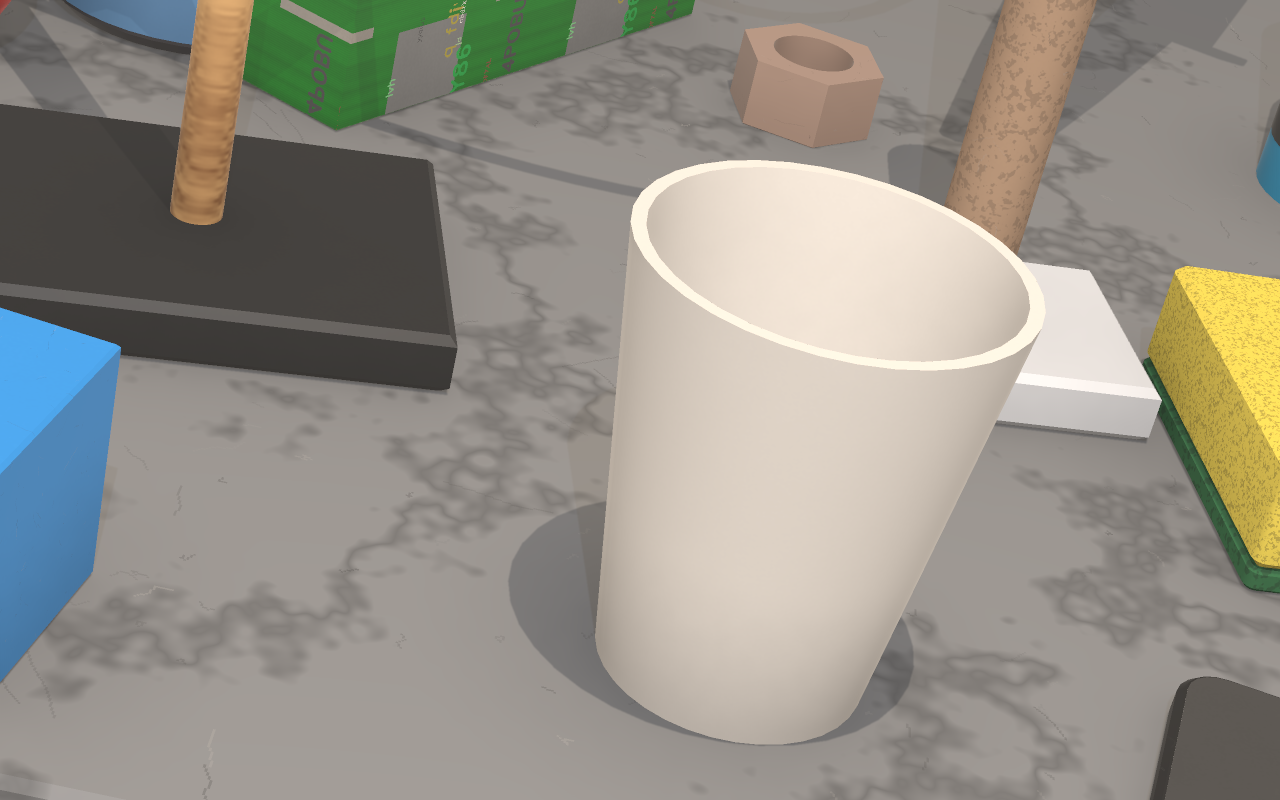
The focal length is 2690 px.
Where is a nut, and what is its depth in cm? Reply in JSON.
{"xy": [806, 85], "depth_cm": 77.6}
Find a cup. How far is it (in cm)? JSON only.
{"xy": [788, 441], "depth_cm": 48.4}
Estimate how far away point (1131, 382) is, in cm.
66.5
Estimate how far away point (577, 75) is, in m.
0.79
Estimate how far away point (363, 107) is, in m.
0.73
